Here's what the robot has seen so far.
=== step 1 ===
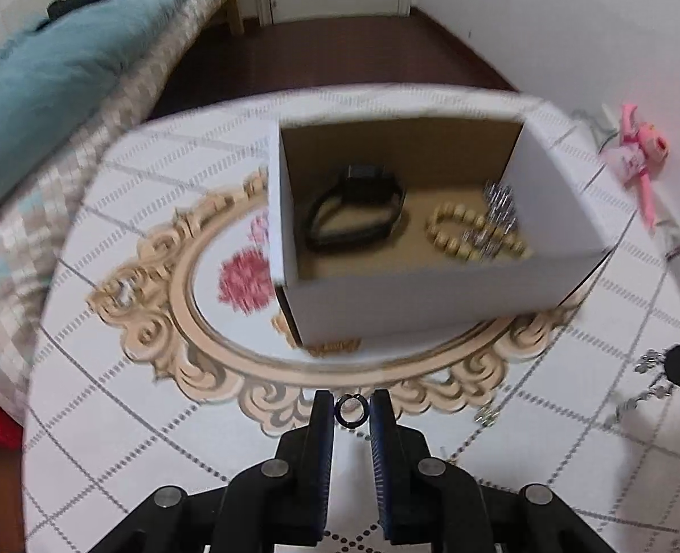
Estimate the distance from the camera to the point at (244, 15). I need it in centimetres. 162.7 cm from the camera.
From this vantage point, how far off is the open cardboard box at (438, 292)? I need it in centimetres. I'd say 16.3 cm.
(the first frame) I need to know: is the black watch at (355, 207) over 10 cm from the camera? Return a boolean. True
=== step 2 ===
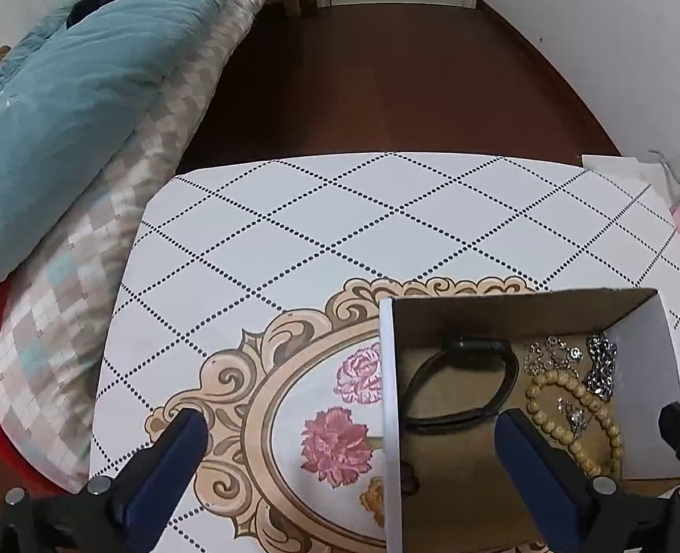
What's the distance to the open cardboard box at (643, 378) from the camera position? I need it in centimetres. Estimated at 15.4 cm.
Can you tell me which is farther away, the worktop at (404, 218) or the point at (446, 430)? That's the worktop at (404, 218).
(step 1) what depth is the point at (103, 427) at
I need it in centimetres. I'd say 17.1 cm.
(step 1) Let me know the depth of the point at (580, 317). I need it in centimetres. 20.3 cm from the camera.
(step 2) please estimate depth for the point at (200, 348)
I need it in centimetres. Approximately 23.0 cm.
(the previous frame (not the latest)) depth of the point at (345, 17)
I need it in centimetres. Around 171.6 cm.
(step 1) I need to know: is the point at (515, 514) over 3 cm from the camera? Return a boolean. True
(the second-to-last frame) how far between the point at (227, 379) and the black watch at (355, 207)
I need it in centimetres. Best guess: 14.8 cm.
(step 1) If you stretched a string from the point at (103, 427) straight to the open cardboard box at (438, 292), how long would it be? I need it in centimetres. I get 21.8 cm.
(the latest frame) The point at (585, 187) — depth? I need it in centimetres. 27.3 cm, roughly.
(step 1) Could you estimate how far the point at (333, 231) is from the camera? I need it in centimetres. Roughly 22.0 cm from the viewpoint.
